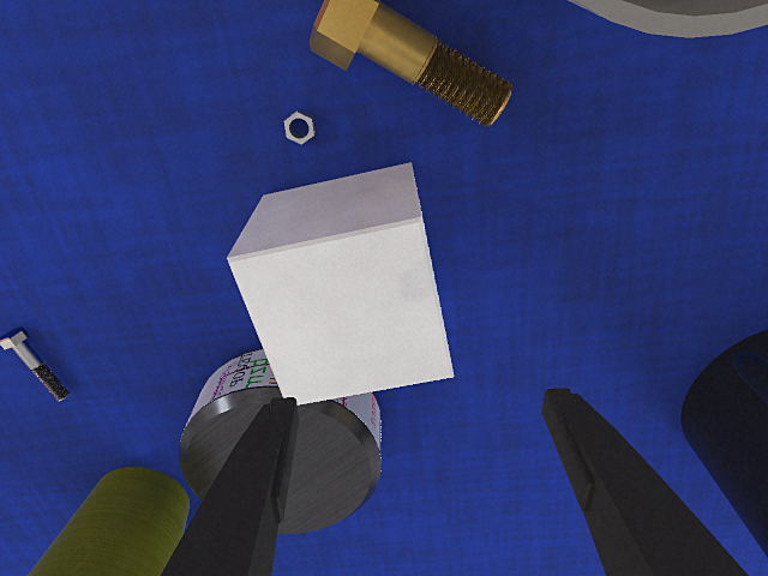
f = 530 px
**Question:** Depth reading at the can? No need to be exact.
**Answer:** 21 cm

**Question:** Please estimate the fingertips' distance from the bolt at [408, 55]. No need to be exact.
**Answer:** 10 cm

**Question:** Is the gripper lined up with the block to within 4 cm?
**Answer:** yes

